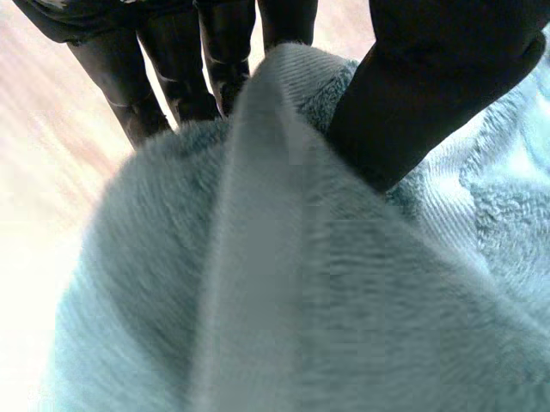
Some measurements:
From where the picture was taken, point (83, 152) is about 21.3 inches away.
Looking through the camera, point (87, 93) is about 21.1 inches away.
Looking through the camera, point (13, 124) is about 19.0 inches away.
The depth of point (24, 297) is 18.0 inches.
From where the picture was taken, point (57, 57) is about 20.0 inches away.
